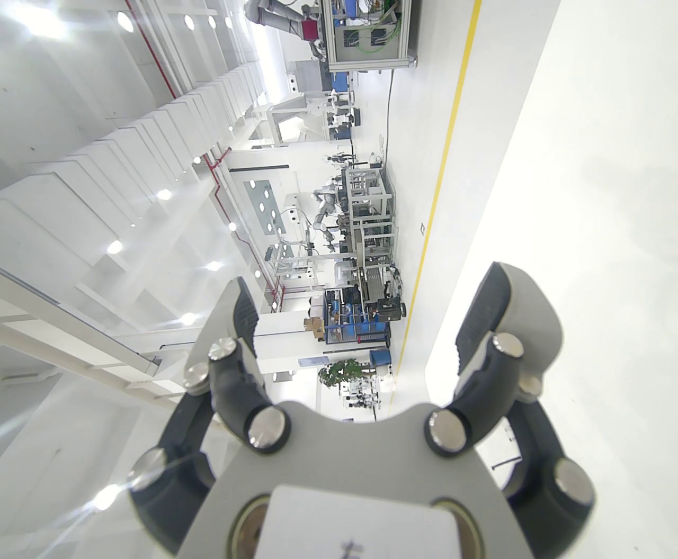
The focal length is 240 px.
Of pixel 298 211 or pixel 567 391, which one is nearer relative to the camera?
pixel 567 391

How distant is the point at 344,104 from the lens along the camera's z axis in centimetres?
581.9

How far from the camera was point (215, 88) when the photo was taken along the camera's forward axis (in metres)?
4.559

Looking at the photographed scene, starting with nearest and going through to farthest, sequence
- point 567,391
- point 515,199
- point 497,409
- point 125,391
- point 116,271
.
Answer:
point 497,409, point 567,391, point 515,199, point 116,271, point 125,391

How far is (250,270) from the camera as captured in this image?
659.8 cm

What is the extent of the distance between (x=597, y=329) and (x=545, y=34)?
4.779 ft

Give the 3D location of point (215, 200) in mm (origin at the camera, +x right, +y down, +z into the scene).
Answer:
(-3400, -1441, 5539)

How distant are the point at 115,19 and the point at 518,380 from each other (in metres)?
5.946

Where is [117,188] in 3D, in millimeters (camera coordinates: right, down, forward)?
(-3002, -909, 2924)

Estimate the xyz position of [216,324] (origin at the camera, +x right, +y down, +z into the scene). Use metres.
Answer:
(-0.056, 0.024, 0.091)

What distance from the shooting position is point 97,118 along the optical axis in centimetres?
322.1

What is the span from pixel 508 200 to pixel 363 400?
7.203 m

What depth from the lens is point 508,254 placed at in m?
0.337

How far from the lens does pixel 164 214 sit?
4.111 meters

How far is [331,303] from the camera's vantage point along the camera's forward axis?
595.3 centimetres

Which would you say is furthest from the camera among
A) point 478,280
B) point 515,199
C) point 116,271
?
point 116,271

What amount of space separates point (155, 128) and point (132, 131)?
1.242 feet

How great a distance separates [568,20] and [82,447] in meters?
5.936

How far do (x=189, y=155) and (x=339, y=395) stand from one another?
21.245 feet

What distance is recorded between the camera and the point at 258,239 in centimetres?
681.4

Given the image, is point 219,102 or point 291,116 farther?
point 291,116

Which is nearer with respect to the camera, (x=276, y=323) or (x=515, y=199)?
(x=515, y=199)

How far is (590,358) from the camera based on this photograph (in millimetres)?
230
